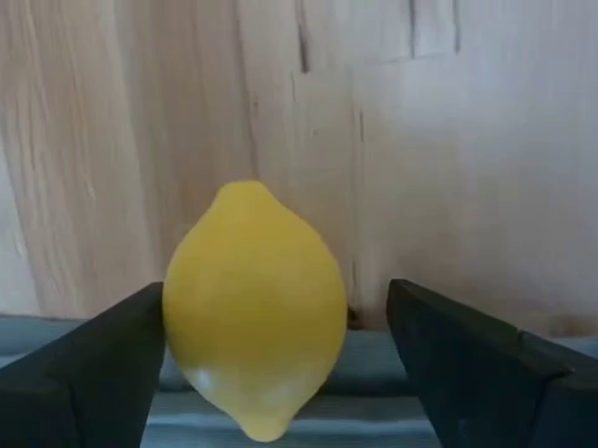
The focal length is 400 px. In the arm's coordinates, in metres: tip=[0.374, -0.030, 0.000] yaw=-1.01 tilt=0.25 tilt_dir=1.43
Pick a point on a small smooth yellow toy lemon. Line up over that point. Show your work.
Small smooth yellow toy lemon: pixel (256, 303)
Where the gripper would land: (280, 294)
Gap right in the image ≈ -0.004 m
Gap up in the image ≈ 0.007 m (as if seen from straight overhead; perspective puts the point's pixel below the landing spot)
Image right, in the arm's axes = (cos(yaw), sin(yaw)) = (cos(-1.01), sin(-1.01)) = (0.532, -0.847)
Image up, in the arm's axes = (-sin(yaw), cos(yaw)) = (0.847, 0.532)
Move = gap right × image right + gap up × image up = -0.004 × (0.532, -0.847) + 0.007 × (0.847, 0.532) = (0.004, 0.007) m
Goal = tip + move = (0.374, -0.030) + (0.004, 0.007) = (0.378, -0.023) m
Distance to move = √(0.004² + 0.007²) = 0.008 m
Lined up before the move (within 0.02 m)? 0.008 < 0.02, so yes
